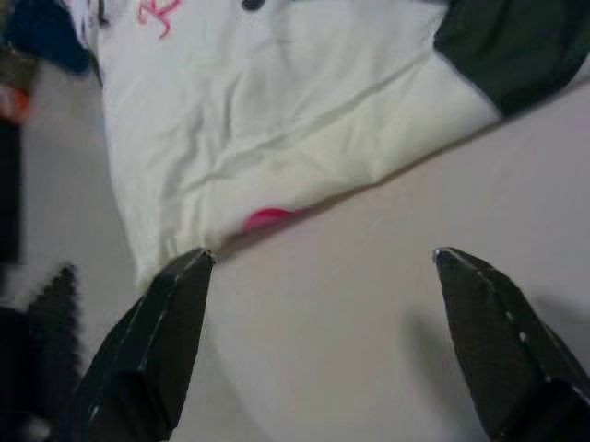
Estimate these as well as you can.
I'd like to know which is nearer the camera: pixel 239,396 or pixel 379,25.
Pixel 379,25

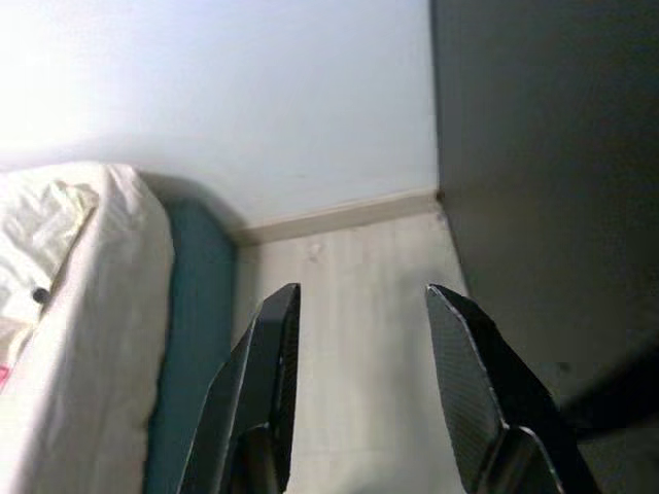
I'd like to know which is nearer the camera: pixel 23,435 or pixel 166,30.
Pixel 23,435

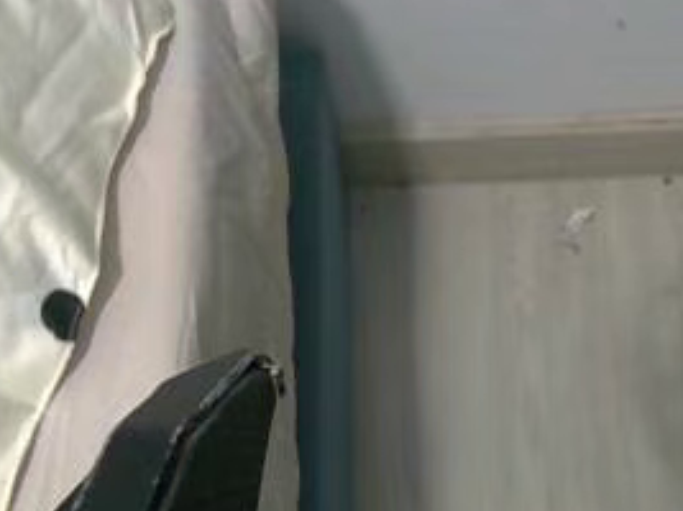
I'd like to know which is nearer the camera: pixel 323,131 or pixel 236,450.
Pixel 236,450

